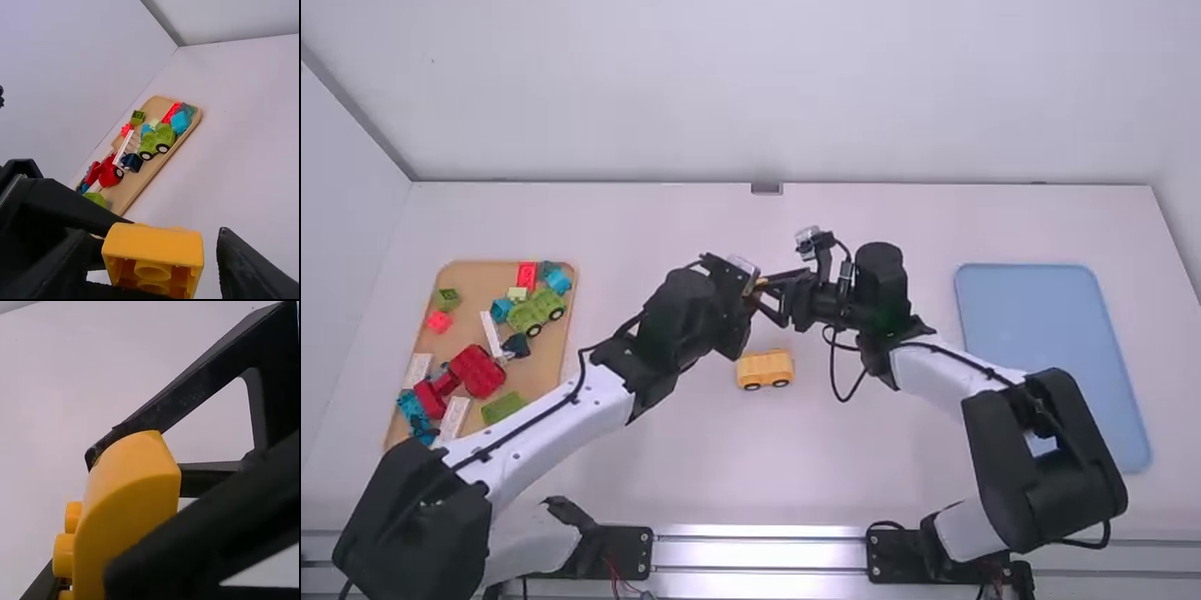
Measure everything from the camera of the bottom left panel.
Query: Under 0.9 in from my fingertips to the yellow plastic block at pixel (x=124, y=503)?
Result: No
